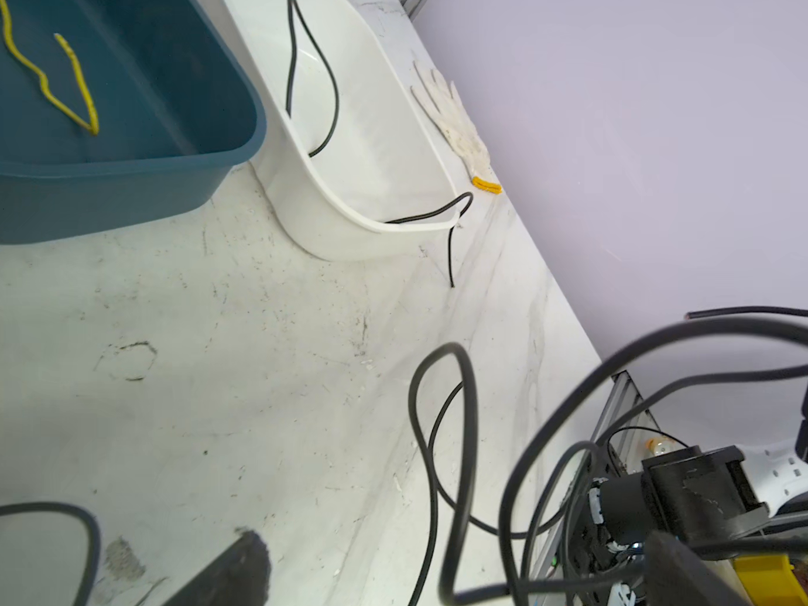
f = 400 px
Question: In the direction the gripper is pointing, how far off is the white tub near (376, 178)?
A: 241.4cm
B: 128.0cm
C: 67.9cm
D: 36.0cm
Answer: D

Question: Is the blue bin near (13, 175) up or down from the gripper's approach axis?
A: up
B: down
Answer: A

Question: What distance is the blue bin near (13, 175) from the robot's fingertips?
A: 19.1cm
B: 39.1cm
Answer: A

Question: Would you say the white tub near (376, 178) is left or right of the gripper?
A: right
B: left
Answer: B

